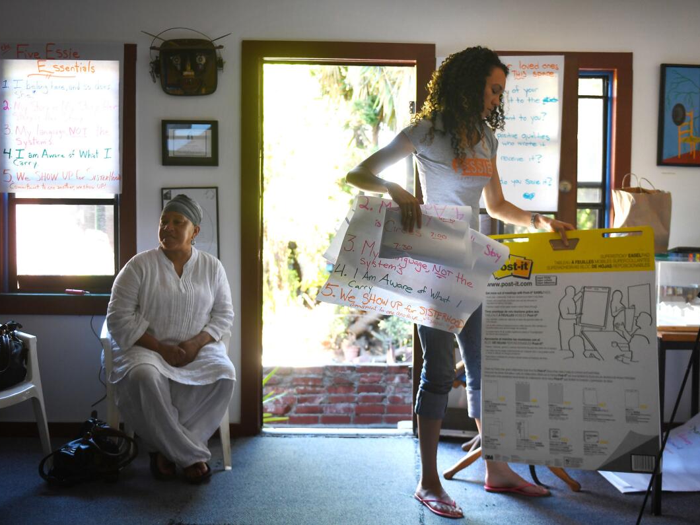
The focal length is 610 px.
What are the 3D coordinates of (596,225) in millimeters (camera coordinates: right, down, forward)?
(1375, -206, 3341)

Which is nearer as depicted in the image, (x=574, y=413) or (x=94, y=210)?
(x=574, y=413)

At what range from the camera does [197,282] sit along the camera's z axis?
285 cm

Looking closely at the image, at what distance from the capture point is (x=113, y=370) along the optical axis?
2.68 metres

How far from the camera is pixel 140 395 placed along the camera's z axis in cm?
258

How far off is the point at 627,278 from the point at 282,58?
207 centimetres

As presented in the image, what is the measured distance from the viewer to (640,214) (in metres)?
2.92

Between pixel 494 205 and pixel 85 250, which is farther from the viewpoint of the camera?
pixel 85 250

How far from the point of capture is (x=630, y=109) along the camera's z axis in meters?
3.18

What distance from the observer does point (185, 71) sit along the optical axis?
10.3ft

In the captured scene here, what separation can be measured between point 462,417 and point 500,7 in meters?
2.16

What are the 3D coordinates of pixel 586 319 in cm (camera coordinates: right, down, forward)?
(79, 19, 201)

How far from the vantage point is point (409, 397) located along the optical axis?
450cm

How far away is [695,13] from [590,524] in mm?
2662

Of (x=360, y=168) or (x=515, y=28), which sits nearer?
(x=360, y=168)

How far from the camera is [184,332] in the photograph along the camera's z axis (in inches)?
110

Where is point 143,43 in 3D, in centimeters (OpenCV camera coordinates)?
(-108, -114, 320)

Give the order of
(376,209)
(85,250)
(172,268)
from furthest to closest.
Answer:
(85,250), (172,268), (376,209)

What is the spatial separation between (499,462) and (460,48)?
81.6 inches

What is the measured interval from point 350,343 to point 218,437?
2.86 m

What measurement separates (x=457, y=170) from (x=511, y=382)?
2.47 feet

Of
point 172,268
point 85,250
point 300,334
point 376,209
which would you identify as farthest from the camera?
point 300,334

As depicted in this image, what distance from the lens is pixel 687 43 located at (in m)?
3.18
